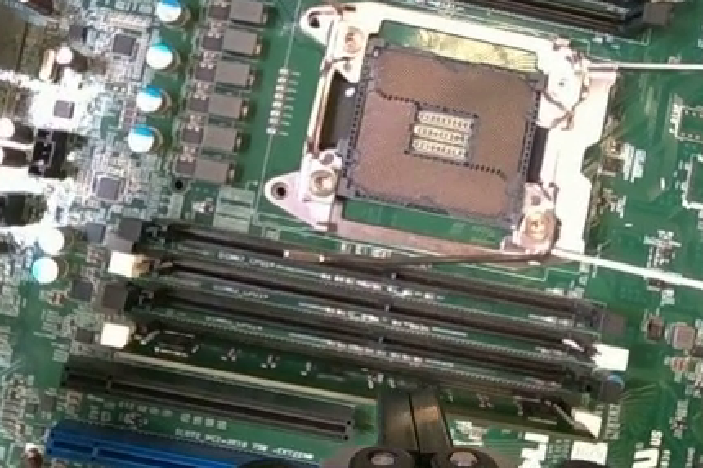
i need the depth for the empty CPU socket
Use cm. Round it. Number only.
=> 21
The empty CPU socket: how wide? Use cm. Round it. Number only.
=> 6
